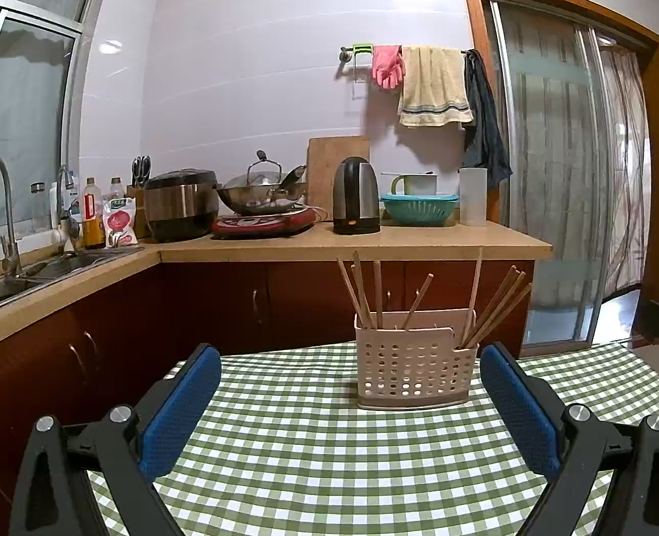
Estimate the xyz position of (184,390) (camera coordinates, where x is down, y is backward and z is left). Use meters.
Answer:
(0.037, -0.084, 0.045)

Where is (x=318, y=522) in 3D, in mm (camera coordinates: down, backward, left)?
(282, -265, 18)

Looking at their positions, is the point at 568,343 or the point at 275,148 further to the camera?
the point at 568,343

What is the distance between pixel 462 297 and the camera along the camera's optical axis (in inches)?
30.87

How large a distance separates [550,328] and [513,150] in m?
1.11

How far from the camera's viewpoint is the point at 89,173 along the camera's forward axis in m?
1.09

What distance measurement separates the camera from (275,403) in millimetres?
492

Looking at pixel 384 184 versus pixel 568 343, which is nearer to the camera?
pixel 384 184

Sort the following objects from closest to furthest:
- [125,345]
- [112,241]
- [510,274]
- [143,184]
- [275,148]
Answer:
[510,274] → [125,345] → [112,241] → [143,184] → [275,148]

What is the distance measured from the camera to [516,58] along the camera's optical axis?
4.039 ft

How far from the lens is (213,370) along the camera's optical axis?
0.345 ft

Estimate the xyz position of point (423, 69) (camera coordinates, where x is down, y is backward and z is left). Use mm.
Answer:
(-796, -1048, -368)

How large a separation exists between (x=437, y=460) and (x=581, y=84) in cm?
205.5

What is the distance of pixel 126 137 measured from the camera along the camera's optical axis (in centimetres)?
128.7

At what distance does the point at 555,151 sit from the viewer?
1332 millimetres

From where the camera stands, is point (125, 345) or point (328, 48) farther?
point (328, 48)

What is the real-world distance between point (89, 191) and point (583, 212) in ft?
8.02

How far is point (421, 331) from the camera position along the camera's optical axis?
0.41 metres

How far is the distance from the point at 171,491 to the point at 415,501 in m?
0.30

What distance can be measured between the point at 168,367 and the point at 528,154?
6.247 feet

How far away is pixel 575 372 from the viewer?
0.45m

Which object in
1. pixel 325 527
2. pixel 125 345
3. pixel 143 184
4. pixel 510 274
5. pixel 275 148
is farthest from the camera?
pixel 275 148

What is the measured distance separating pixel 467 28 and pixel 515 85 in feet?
1.54
